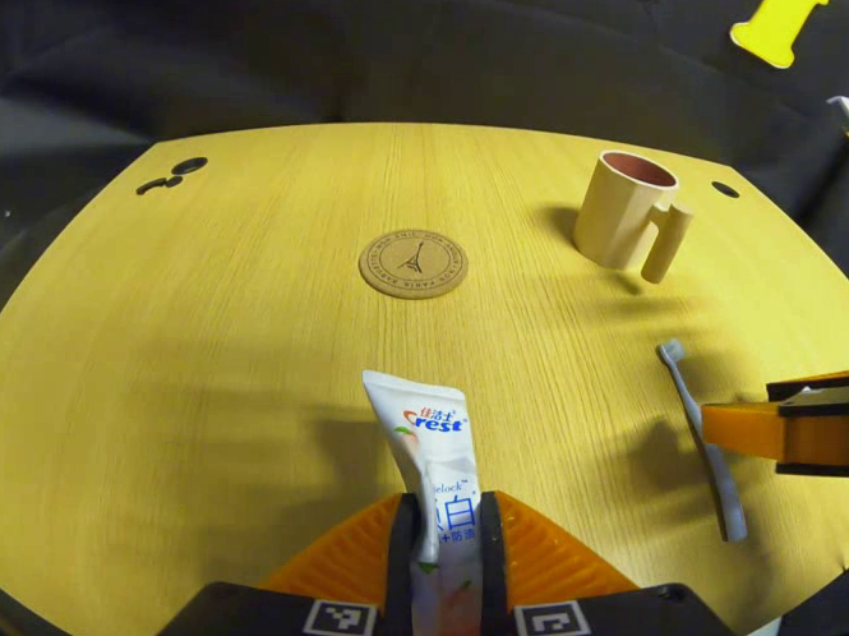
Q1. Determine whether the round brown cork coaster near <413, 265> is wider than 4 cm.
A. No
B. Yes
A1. B. Yes

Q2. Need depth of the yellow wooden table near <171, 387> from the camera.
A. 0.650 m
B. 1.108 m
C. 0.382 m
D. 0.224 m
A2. D. 0.224 m

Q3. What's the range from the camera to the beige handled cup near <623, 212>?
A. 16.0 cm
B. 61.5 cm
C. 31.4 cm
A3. C. 31.4 cm

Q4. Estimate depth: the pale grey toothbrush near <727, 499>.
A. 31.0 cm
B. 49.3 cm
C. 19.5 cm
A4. C. 19.5 cm

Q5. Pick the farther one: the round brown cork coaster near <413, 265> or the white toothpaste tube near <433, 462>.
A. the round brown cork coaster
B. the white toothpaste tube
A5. A. the round brown cork coaster

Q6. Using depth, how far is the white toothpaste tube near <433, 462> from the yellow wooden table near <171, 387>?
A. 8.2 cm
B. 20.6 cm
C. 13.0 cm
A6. B. 20.6 cm

